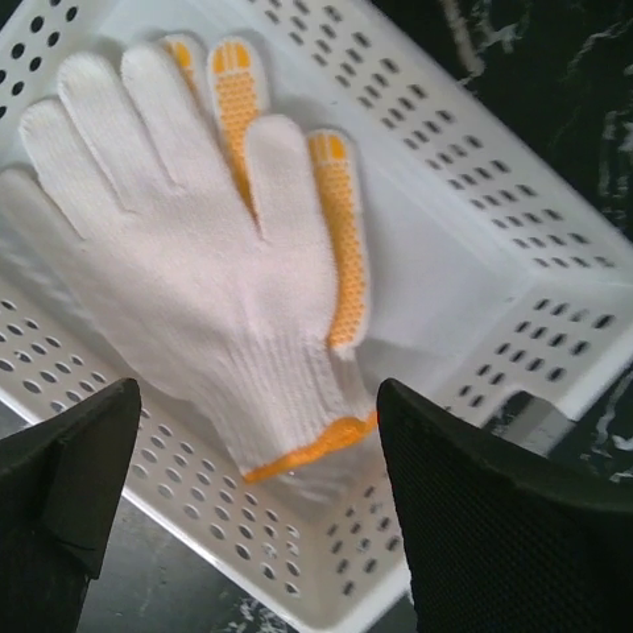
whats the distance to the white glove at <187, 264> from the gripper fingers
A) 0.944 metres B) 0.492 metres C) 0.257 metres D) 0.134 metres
D

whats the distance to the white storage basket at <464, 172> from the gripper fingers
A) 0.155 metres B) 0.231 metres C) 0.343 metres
A

